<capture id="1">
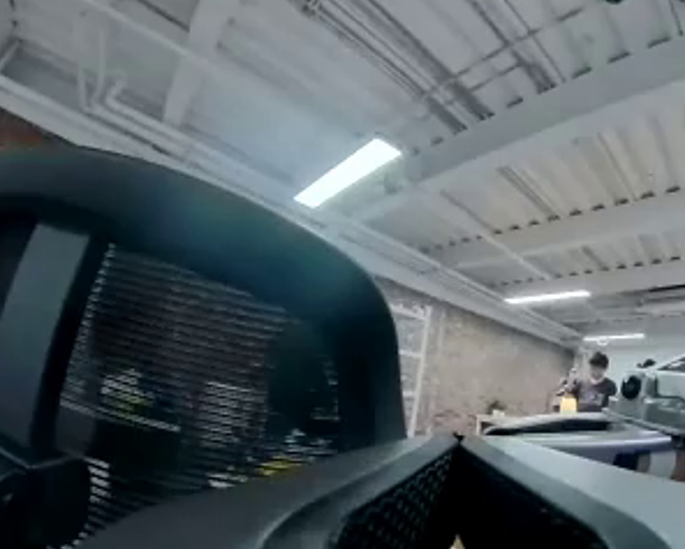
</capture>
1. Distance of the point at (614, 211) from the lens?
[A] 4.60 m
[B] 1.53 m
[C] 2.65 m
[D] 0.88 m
C
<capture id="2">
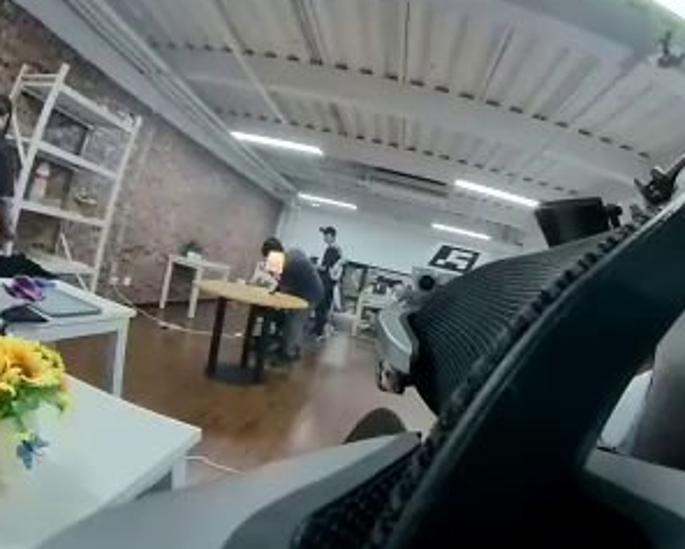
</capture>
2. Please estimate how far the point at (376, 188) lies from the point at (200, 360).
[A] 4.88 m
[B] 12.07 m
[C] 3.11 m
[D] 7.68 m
C
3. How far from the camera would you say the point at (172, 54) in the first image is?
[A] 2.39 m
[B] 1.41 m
A
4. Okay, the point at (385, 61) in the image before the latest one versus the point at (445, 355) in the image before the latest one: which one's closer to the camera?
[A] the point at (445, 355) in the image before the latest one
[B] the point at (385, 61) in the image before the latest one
B
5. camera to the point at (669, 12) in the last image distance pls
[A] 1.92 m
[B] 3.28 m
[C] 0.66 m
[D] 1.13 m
D
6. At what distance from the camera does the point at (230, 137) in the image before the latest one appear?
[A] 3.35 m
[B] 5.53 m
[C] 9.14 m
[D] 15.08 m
A
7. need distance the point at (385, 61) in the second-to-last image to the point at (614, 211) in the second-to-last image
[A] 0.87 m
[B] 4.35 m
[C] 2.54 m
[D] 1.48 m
C
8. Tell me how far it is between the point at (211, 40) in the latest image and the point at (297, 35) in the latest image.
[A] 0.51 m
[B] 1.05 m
B
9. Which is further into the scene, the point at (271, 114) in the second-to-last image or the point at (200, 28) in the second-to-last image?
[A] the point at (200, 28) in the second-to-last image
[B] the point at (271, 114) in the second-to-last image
B
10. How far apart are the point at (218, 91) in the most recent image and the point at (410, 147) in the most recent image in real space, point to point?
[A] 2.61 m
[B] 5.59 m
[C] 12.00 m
A
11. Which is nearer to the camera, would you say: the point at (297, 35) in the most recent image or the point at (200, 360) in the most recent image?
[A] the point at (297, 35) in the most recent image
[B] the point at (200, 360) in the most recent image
A
